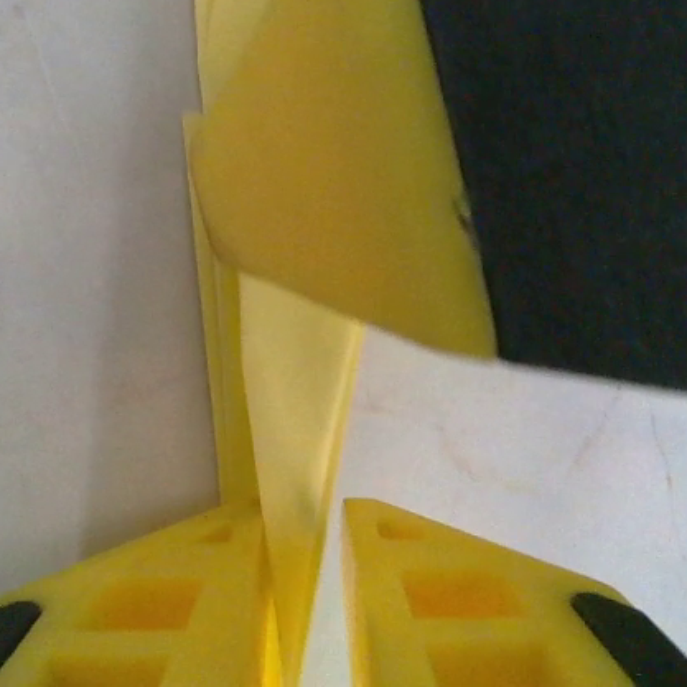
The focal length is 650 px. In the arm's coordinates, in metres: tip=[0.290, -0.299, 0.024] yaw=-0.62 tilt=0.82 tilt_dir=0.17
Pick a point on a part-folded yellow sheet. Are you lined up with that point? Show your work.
Part-folded yellow sheet: pixel (325, 195)
Going straight down, the gripper lands at: (304, 531)
Offset right in the image ≈ -0.025 m, ignoring height (the point only appears right of the landing spot because of the viewpoint)
Offset up in the image ≈ 0.039 m
Image right, in the arm's axes = (cos(yaw), sin(yaw)) = (cos(-0.62), sin(-0.62)) = (0.814, -0.581)
Image up, in the arm's axes = (-sin(yaw), cos(yaw)) = (0.581, 0.814)
Move = offset right · image right + offset up · image up = -0.025 · (0.814, -0.581) + 0.039 · (0.581, 0.814) = (0.002, 0.046) m
Goal = tip + move = (0.290, -0.299) + (0.002, 0.046) = (0.292, -0.253) m
Distance to move = √(0.002² + 0.046²) = 0.046 m
Lined up (within 0.02 m)? 0.046 ≥ 0.02, so no
